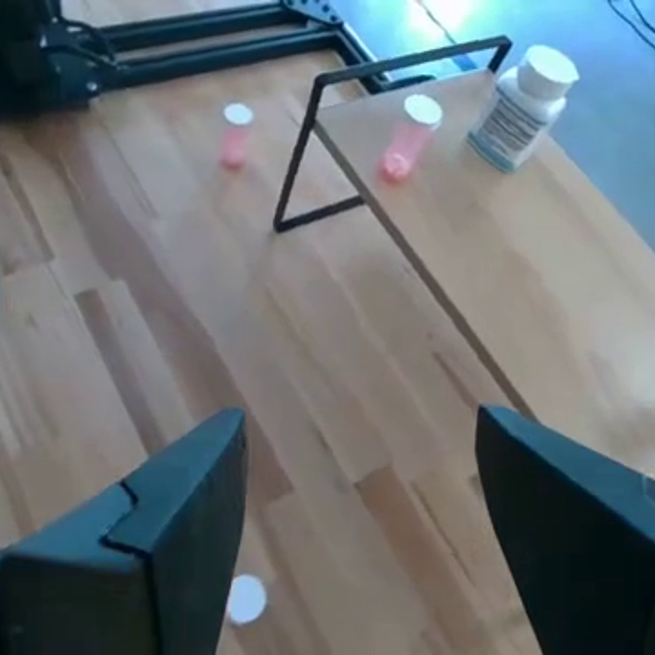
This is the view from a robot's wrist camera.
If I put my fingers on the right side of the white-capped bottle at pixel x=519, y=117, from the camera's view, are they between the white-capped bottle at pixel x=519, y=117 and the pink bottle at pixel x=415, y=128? no
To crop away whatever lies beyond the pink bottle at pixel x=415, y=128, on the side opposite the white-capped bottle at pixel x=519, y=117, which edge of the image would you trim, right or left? left
